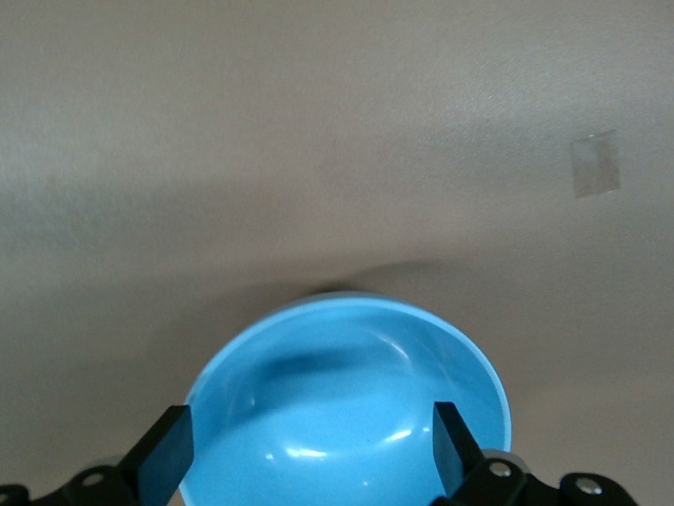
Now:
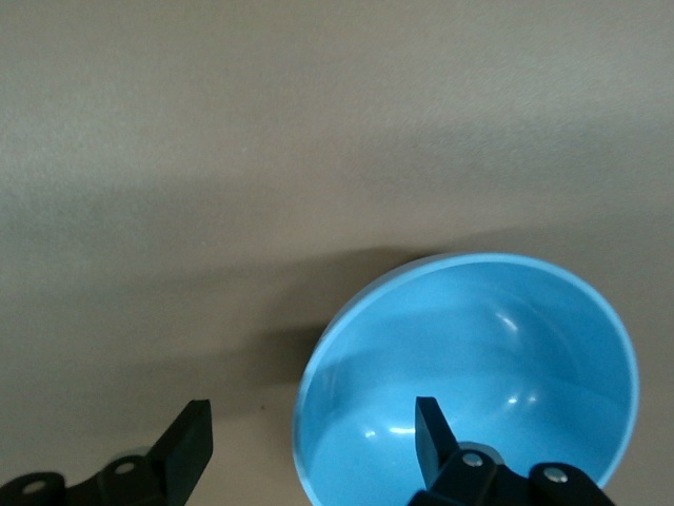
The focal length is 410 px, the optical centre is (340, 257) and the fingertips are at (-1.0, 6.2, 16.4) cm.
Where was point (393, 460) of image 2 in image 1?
[288, 483]
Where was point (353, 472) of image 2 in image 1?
[252, 492]
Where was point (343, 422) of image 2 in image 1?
[241, 439]
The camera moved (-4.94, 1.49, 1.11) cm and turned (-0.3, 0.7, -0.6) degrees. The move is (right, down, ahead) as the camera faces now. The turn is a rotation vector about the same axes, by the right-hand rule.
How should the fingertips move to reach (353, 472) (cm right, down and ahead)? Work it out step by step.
Match in image 1: (252, 492)
Lens distortion: small
With the camera's turn undone = (252, 492) rotated by (0.3, -0.7, 0.6) degrees = (245, 489)
Parallax in x = 245 − 353 = -108 px
Pixels from centre = 245 − 340 = -95 px
Depth = (focal length × move right − pixels from centre × move ahead) ÷ parallax = (410 × (-4.94) − (-95) × 1.11) ÷ (-108) = (-2025.4 − (-105.45)) ÷ (-108) = -1919.95 ÷ (-108) = 17.8 cm
Right of the camera = (x − centre x) × depth ÷ focal length = (353 − 340) × 17.8 ÷ 410 = 0.6 cm
Down from the camera = (y − centre y) × depth ÷ focal length = (472 − 257) × 17.8 ÷ 410 = 9.3 cm
From the fingertips = (right, down, depth) − fingertips = (0.6, 9.3, 17.8) − (-1.0, 6.2, 16.4) = (1.6, 3.1, 1.4) cm
Between the fingers? no
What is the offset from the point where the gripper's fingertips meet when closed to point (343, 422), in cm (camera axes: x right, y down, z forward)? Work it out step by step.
Match in image 1: (241, 439)
Lens distortion: small
With the camera's turn undone = (241, 439) rotated by (0.3, -0.7, 0.6) degrees = (234, 436)
Parallax in x = 234 − 343 = -109 px
Pixels from centre = 234 − 340 = -106 px
Depth = (focal length × move right − pixels from centre × move ahead) ÷ parallax = (410 × (-4.94) − (-106) × 1.11) ÷ (-109) = (-2025.4 − (-117.66)) ÷ (-109) = -1907.74 ÷ (-109) = 17.5 cm
Right of the camera = (x − centre x) × depth ÷ focal length = (343 − 340) × 17.5 ÷ 410 = 0.1 cm
Down from the camera = (y − centre y) × depth ÷ focal length = (422 − 257) × 17.5 ÷ 410 = 7.0 cm
From the fingertips = (right, down, depth) − fingertips = (0.1, 7.0, 17.5) − (-1.0, 6.2, 16.4) = (1.1, 0.8, 1.1) cm
Between the fingers? maybe
